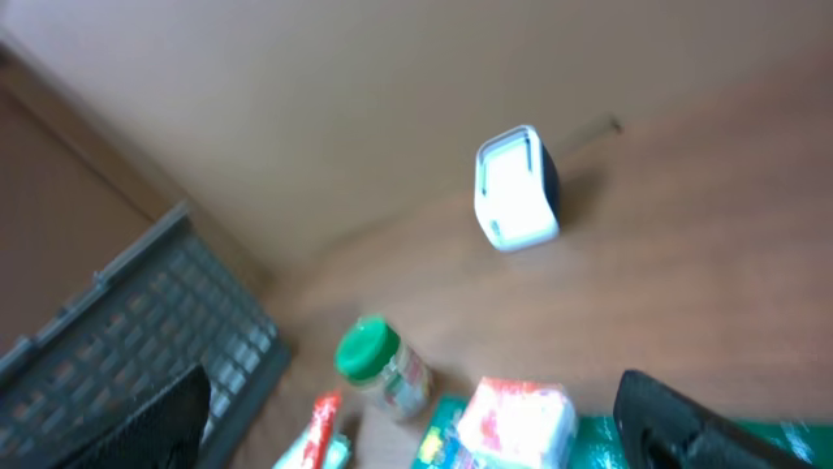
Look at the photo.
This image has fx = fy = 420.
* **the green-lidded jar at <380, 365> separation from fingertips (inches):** 12.1
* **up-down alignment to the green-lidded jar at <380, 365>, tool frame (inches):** 7.9 down
